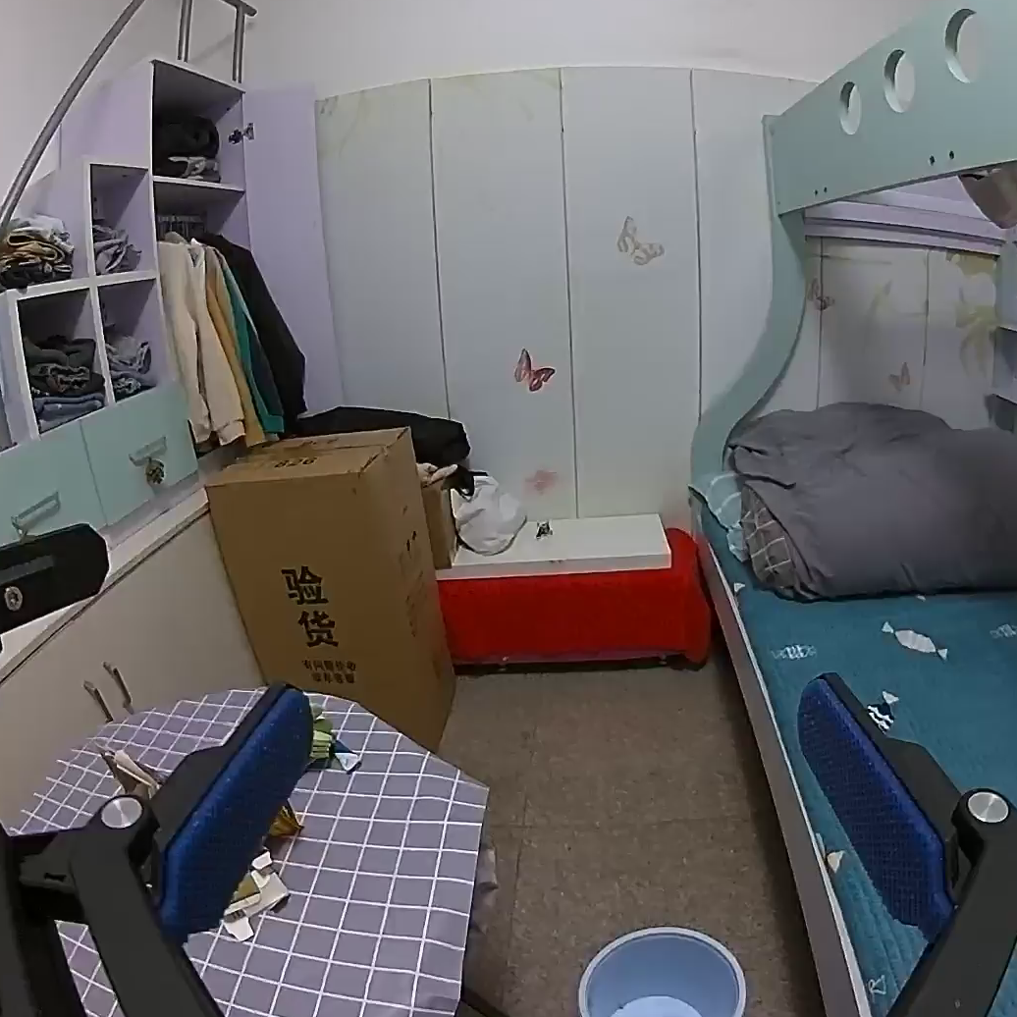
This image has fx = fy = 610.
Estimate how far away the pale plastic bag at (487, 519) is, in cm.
180.4
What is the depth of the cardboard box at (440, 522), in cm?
178.6
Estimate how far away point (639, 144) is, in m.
1.552
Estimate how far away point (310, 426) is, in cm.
166.8
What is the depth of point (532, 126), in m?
1.543
